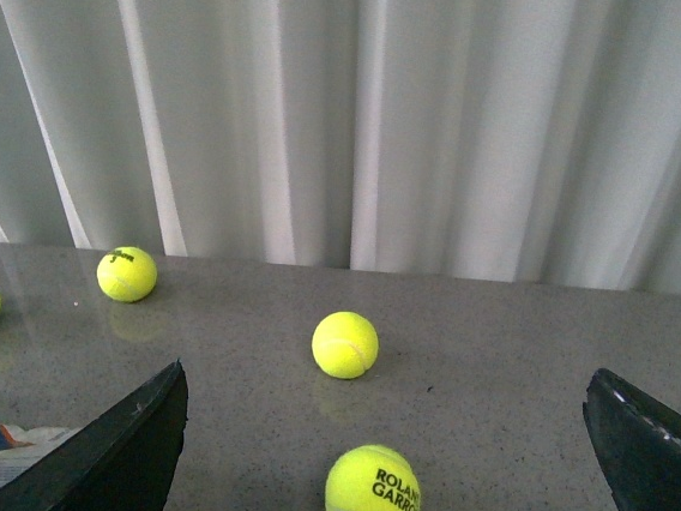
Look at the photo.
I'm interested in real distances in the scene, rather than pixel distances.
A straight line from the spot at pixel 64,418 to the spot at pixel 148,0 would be 17.7 inches long.
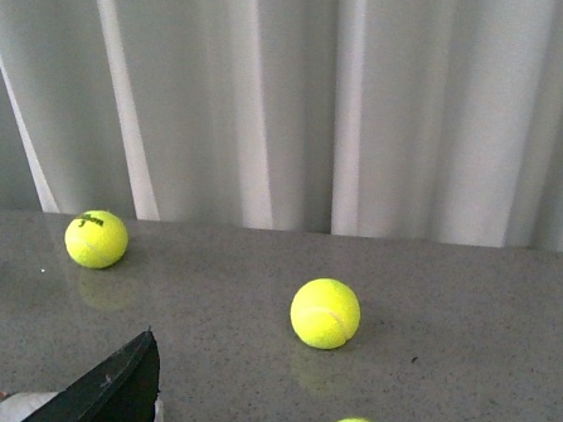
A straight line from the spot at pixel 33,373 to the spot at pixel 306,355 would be 10.0 inches long.
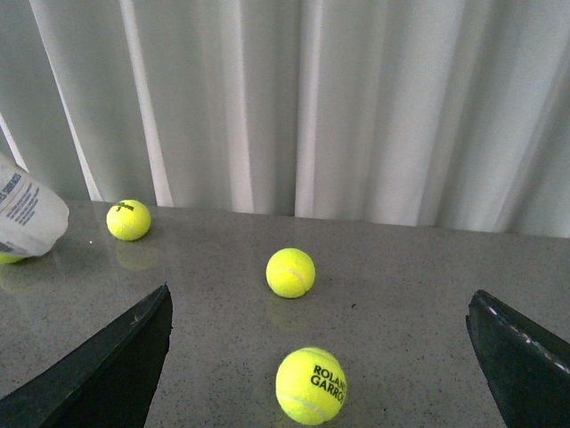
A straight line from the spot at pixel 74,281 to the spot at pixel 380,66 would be 22.4 inches long.
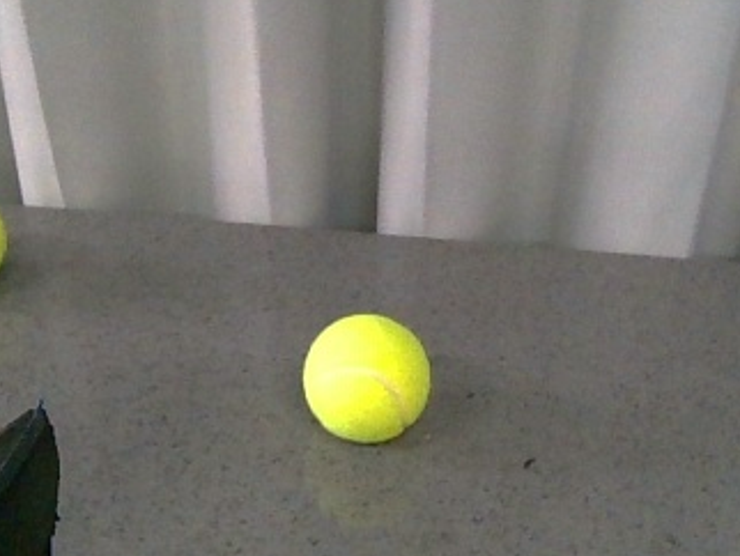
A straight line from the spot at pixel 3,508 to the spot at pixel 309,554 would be 14.3 inches long.
